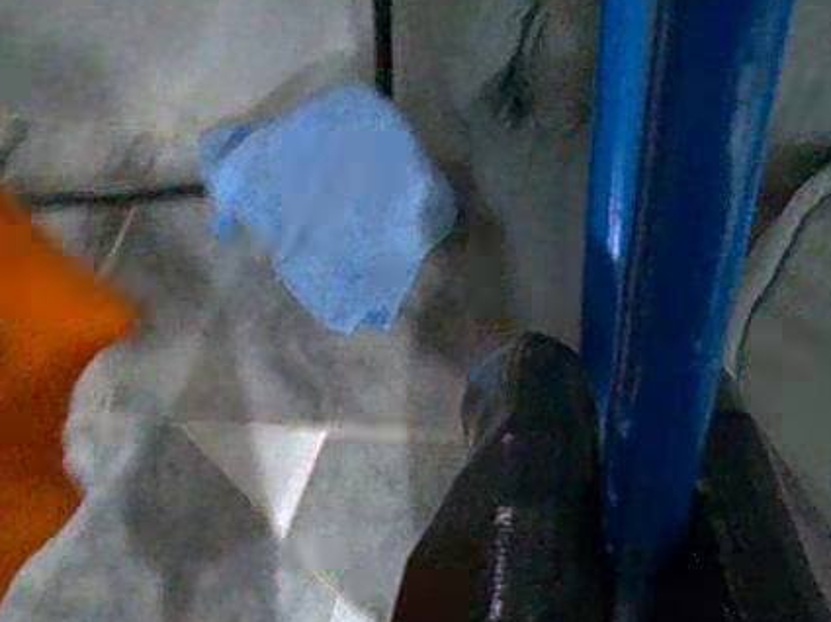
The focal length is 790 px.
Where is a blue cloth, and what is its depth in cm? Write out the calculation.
Position in the image: (333, 188)
Endpoints: (258, 125), (416, 267)
Span in pixels = √((416 - 258)² + (267 - 125)²) = 212 px
Real span ≈ 21.1 cm
Depth = focal length × real span / span in pixels = 790 × 21.1 / 212 = 78.6 cm
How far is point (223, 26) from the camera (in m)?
0.889
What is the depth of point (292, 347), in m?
0.776
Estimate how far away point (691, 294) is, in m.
0.056
